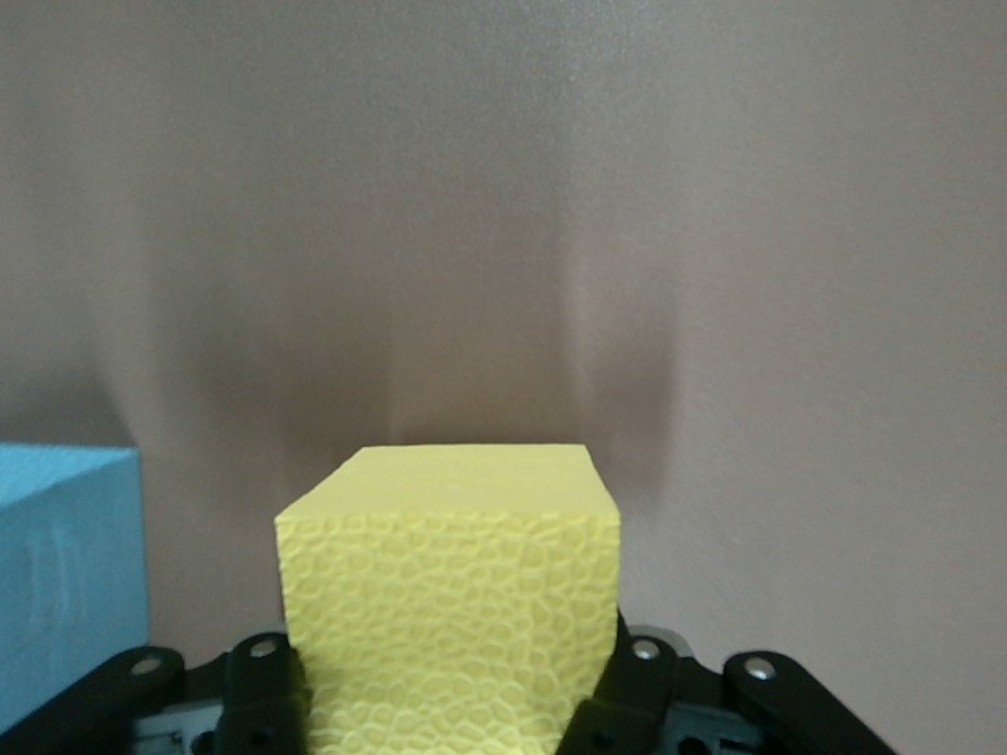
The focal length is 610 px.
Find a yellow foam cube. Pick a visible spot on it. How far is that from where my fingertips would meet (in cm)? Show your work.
Where the fingertips would meet: at (470, 614), depth ≈ 16.4 cm
Yellow foam cube: at (449, 573), depth ≈ 10.5 cm
Ahead = object depth - fingertip depth = 10.5 - 16.4 = -5.9 cm
Right of the fingertips ≈ 0.0 cm
Down from the fingertips ≈ -3.0 cm
Distance = √(ahead² + right² + down²) = √((-5.9)² + 0.0² + (-3.0)²) = 6.6 cm
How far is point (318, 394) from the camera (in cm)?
17.1
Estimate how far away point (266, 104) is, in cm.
16.0
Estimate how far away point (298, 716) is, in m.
0.088
